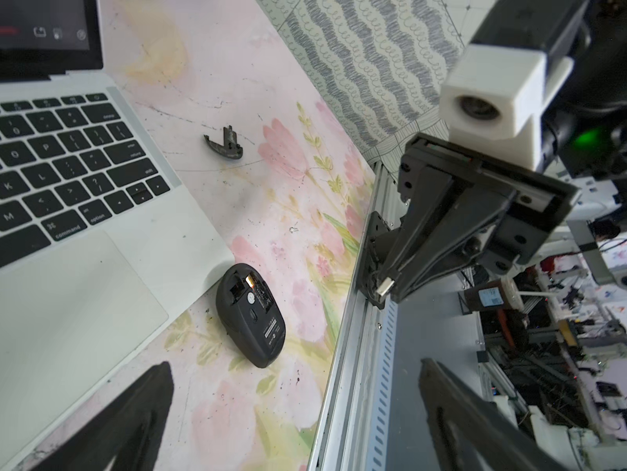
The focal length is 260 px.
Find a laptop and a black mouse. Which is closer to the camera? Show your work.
Laptop: at (47, 306), depth ≈ 17.0 cm
Black mouse: at (250, 322), depth ≈ 24.2 cm
Comparison: 17.0 < 24.2
Closer: laptop
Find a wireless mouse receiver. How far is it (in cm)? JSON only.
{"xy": [385, 285], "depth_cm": 16.7}
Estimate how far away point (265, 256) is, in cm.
32.6
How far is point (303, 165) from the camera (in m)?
0.453
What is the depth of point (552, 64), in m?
0.107
